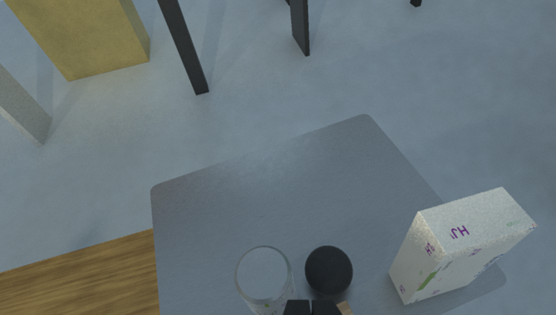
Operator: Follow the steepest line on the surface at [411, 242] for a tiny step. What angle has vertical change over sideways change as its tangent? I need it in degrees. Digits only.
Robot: 90
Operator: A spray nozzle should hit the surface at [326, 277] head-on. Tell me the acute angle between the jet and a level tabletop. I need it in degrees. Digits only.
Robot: 55
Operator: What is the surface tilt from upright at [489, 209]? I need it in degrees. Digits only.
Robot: 90
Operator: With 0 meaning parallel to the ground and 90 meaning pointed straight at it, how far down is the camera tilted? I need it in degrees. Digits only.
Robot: 50
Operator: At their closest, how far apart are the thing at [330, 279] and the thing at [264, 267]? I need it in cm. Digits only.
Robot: 1.8
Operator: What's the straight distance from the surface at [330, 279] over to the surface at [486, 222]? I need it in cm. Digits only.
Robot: 19.0
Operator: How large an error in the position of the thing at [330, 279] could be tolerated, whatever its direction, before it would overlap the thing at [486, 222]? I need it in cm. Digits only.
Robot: 5.5
